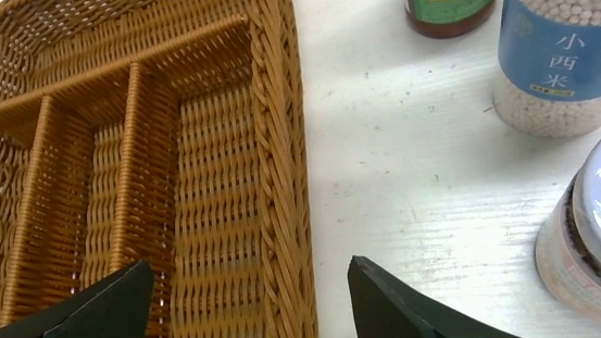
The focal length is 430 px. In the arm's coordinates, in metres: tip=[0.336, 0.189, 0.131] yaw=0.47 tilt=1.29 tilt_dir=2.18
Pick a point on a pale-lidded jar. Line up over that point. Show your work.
Pale-lidded jar: pixel (583, 232)
Going straight down, the gripper lands at: (302, 295)
Error right in the image ≈ 0.104 m
Error up in the image ≈ 0.006 m
Image right, in the arm's axes = (cos(yaw), sin(yaw)) = (cos(0.47), sin(0.47)) = (0.892, 0.453)
Image up, in the arm's axes = (-sin(yaw), cos(yaw)) = (-0.453, 0.892)
Move = error right × image right + error up × image up = 0.104 × (0.892, 0.453) + 0.006 × (-0.453, 0.892) = (0.090, 0.052) m
Target = tip + move = (0.336, 0.189) + (0.090, 0.052) = (0.426, 0.241) m
Distance to move = √(0.090² + 0.052²) = 0.104 m
Lined up to begin with (within 0.02 m)? 0.104 ≥ 0.02, so no
